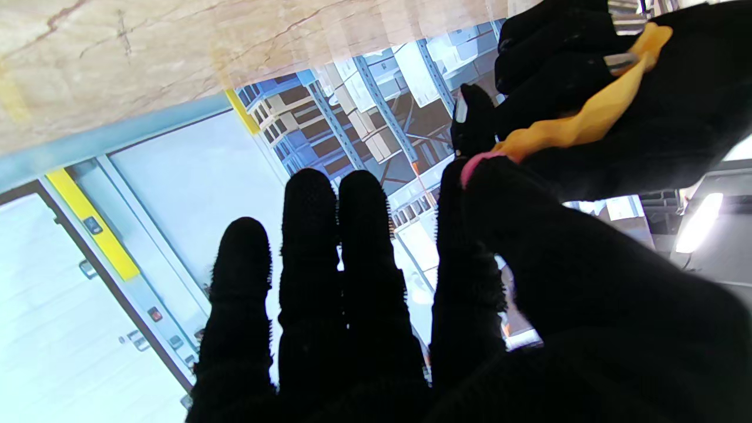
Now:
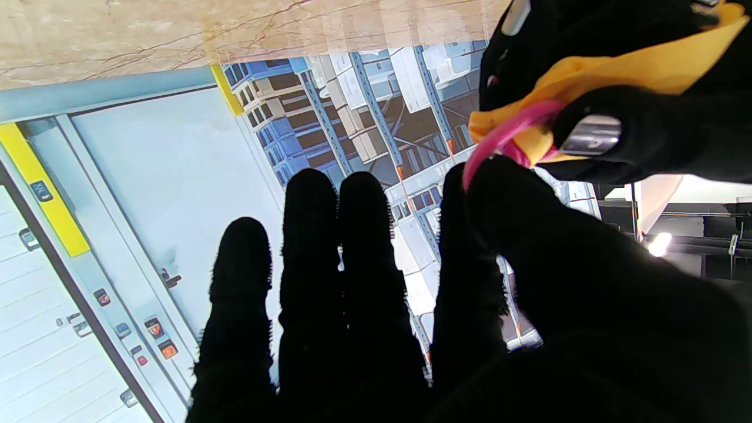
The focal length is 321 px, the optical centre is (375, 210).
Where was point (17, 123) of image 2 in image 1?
[65, 168]
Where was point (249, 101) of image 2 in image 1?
[263, 119]
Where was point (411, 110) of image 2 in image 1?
[421, 104]
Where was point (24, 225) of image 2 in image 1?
[82, 257]
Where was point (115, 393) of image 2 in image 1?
[176, 399]
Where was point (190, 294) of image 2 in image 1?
hidden
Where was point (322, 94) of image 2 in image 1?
[331, 101]
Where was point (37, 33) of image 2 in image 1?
[72, 90]
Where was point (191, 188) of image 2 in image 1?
[221, 207]
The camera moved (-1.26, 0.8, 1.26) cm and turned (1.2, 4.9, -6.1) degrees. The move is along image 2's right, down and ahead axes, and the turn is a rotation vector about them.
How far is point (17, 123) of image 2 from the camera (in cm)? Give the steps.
Match in image 1: (65, 168)
Lens distortion: too large to triangulate
Estimated depth: about 30.9 cm
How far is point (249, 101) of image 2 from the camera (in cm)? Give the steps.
Match in image 1: (263, 119)
Lens distortion: small
With the camera's turn undone = (263, 119) rotated by (-1.2, -4.9, 6.1) degrees = (242, 110)
Disparity in y = 110 - 101 = 9 px, too small to triangulate
Estimated depth: about 43.1 cm
